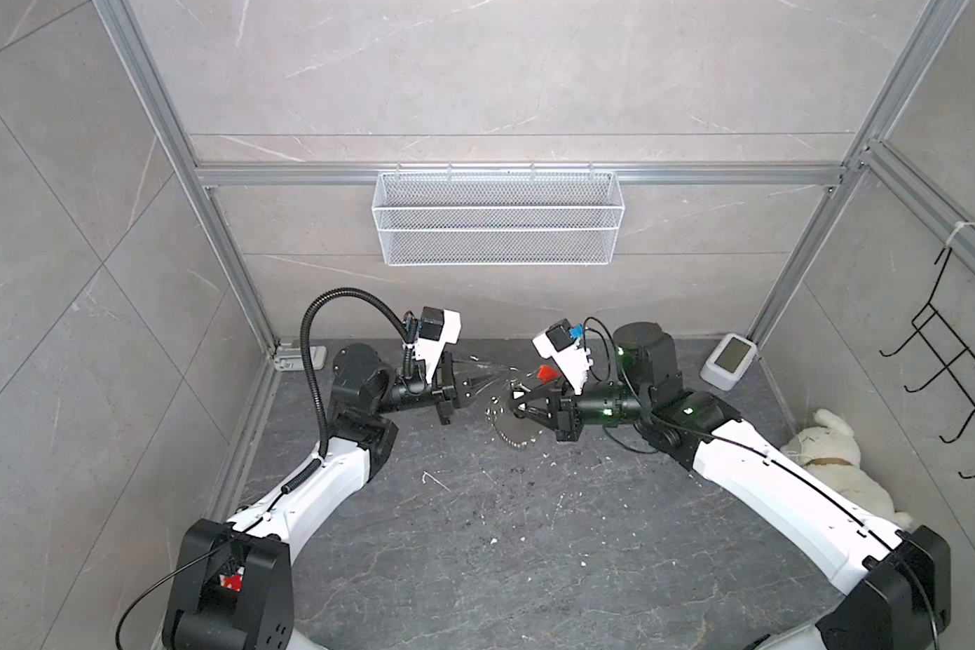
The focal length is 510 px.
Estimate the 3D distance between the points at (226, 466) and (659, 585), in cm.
88.5
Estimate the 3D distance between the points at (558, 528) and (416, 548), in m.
0.260
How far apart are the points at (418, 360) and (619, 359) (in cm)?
25.0
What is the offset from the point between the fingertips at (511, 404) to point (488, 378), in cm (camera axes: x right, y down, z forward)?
-3.3, -3.7, -2.5
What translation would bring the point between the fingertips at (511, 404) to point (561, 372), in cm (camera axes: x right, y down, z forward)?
6.0, -4.4, -7.2
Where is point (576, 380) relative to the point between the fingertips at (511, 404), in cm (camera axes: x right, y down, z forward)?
8.0, -3.4, -6.9
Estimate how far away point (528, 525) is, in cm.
93.2
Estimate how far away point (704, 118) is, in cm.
88.4
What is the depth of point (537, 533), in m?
0.926
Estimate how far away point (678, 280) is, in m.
1.143
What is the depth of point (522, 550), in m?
0.905
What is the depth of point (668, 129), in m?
0.893
